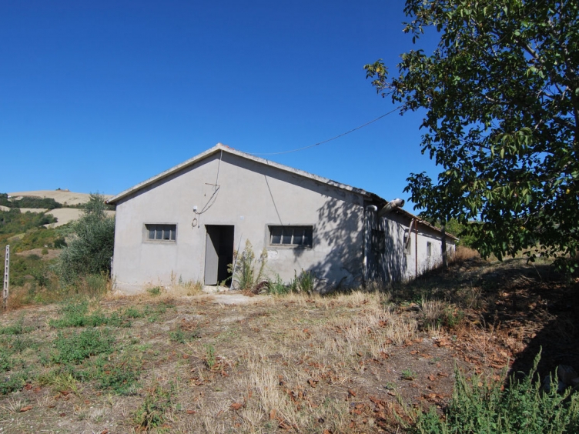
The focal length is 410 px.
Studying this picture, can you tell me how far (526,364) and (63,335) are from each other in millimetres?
7616

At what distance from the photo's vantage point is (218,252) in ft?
48.8

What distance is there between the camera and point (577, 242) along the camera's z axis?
6269mm

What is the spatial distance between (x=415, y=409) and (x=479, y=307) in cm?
424

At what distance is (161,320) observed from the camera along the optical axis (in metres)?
8.69

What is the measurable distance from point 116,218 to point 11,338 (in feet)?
27.6

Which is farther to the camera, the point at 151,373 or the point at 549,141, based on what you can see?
the point at 549,141

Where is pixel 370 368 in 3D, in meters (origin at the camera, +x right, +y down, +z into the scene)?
(1.05, 1.96, 5.27)

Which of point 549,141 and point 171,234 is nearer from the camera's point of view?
point 549,141

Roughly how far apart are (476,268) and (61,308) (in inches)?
486

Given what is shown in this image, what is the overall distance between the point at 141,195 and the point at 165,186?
3.77ft

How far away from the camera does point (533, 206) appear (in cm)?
604

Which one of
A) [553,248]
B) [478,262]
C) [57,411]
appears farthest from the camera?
[478,262]

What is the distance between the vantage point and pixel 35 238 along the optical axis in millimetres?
41485

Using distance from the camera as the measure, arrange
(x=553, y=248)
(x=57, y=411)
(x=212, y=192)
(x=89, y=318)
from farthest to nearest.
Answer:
(x=212, y=192) → (x=89, y=318) → (x=553, y=248) → (x=57, y=411)

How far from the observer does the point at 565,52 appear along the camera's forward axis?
6441 millimetres

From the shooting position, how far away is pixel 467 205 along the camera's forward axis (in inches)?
238

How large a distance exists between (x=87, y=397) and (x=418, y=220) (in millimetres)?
14185

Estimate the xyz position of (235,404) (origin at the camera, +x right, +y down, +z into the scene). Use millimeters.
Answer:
(-594, 2050, 4450)

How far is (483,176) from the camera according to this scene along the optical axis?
6.87 meters

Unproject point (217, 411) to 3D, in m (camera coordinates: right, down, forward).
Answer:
(-0.76, 2.06, 4.31)

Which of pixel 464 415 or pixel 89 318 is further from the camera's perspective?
pixel 89 318

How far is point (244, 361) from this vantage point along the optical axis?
573cm
